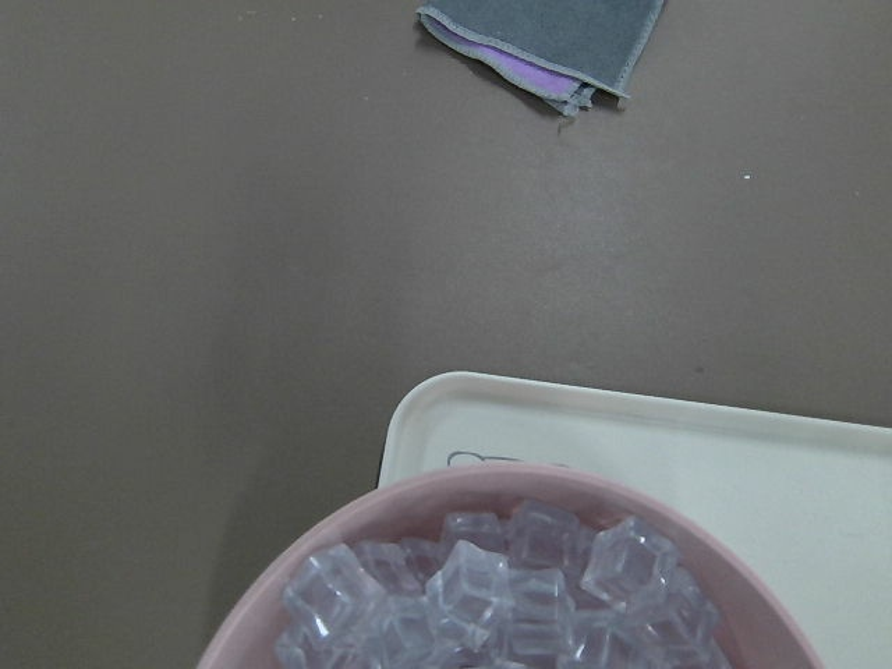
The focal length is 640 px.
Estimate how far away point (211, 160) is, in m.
0.37
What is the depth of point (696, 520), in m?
0.30
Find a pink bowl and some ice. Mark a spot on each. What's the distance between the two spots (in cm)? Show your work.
Pink bowl: pixel (760, 637), depth: about 20.7 cm
Ice: pixel (633, 560), depth: about 21.4 cm
Gap in the image plane: about 4.5 cm
Depth gap = 21.4 - 20.7 = 0.7 cm
Distance = sqrt(gap in the image plane^2 + depth gap^2) = sqrt(4.5^2 + 0.7^2) = 4.6 cm
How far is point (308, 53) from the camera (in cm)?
39.8
